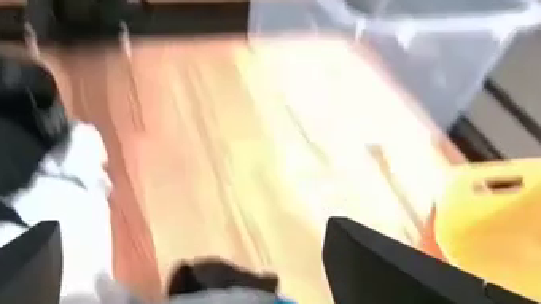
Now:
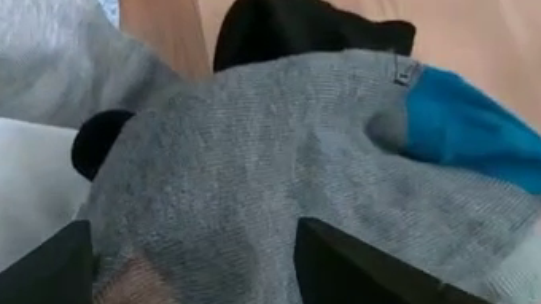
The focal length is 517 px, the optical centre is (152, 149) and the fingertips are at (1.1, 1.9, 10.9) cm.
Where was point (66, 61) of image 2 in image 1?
[88, 299]
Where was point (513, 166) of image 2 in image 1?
out of view
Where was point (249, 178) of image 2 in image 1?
out of view
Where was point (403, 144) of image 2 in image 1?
out of view
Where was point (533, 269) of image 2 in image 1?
out of view
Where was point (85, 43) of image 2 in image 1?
[97, 290]
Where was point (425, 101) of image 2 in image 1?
out of view
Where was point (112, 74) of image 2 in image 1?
out of view
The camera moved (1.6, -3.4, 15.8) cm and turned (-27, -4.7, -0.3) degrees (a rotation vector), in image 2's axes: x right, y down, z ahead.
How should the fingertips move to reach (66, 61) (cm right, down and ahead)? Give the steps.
Same point in image 1: (88, 299)
Lens distortion: small
Without the rotation = (88, 299) rotated by (27, 4.7, 0.3) degrees = (132, 50)
Disparity in x = 132 - 66 = 66 px
Pixels from centre = 132 - 152 = -20 px
Depth = (focal length · move right - pixels from centre · move ahead) / disparity = (517 · 1.6 - (-20) · 15.8) / 66 = (827.2 - (-316)) / 66 = 1143.2 / 66 = 17.3 cm
Right of the camera = (x - centre x) · depth / focal length = (66 - 152) · 17.3 / 517 = -2.9 cm
Down from the camera = (y - centre y) · depth / focal length = (61 - 149) · 17.3 / 517 = -2.9 cm
Offset = (right, down, depth) - fingertips = (-2.9, -2.9, 17.3) - (1.1, 1.9, 10.9) = (-4.0, -4.8, 6.4) cm
Between the fingers? no
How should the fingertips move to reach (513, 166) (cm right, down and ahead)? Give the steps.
Same point in image 1: out of view, so can't triangulate
Estimated depth ≈ 15.0 cm
Right of the camera = (x - centre x) · depth / focal length = (513 - 152) · 15.0 / 517 = 10.5 cm
Down from the camera = (y - centre y) · depth / focal length = (166 - 149) · 15.0 / 517 = 0.5 cm
Offset = (right, down, depth) - fingertips = (10.5, 0.5, 15.0) - (1.1, 1.9, 10.9) = (9.4, -1.4, 4.1) cm
Between the fingers? no
